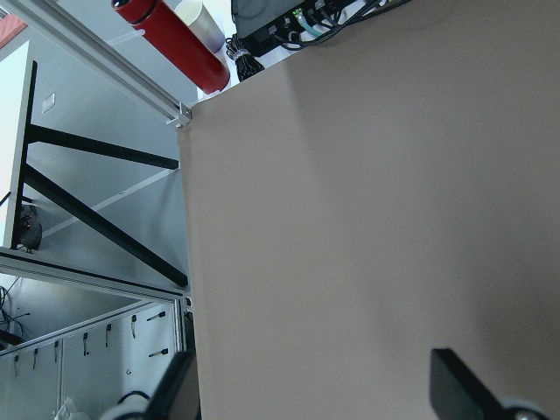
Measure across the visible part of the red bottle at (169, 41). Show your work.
Actual size ≈ 5.9 cm
Edge pixels: (160, 52), (185, 25)
Size in the image = √((185 − 160)² + (52 − 25)²) = 37 px
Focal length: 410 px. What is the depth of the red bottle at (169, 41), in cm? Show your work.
Distance from the camera = focal length × actual size / size in the image = 410 × 5.9 / 37 = 65.4 cm
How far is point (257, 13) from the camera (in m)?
0.701
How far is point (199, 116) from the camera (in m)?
0.666
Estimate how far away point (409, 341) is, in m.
0.415
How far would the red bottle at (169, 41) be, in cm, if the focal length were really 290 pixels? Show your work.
Distance from the camera = focal length × actual size / size in the image = 290 × 5.9 / 37 = 46.2 cm
